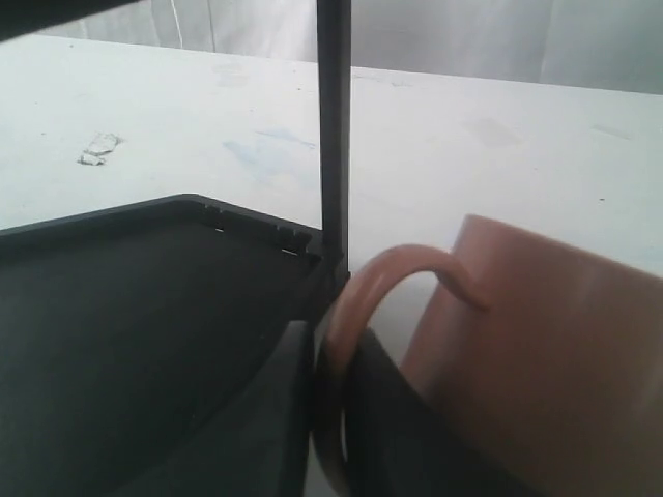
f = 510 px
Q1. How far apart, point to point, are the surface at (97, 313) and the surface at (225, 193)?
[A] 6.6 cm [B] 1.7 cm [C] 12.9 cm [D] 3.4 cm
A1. C

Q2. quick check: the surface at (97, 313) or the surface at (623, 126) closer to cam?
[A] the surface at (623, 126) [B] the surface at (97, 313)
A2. B

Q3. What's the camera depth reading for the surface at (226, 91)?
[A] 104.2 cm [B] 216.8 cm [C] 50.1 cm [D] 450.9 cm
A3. C

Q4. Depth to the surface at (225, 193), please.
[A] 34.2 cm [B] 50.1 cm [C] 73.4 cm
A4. A

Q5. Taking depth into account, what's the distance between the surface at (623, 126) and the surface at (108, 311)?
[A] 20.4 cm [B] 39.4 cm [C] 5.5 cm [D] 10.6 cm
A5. B

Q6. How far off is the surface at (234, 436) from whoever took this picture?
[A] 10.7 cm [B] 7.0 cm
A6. B

